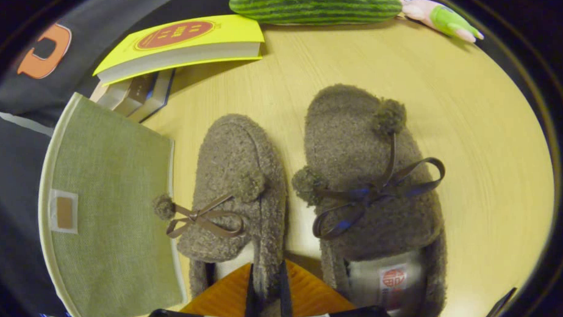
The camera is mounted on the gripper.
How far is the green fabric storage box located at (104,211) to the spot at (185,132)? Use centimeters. I'd say 17 cm.
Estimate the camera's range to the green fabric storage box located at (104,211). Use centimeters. Estimated at 13 cm.
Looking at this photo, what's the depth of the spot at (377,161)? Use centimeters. It's roughly 10 cm from the lens.
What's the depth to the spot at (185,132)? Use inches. The spot at (185,132) sits about 11 in away.
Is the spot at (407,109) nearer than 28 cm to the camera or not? yep
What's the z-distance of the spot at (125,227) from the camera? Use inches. Around 6 in.
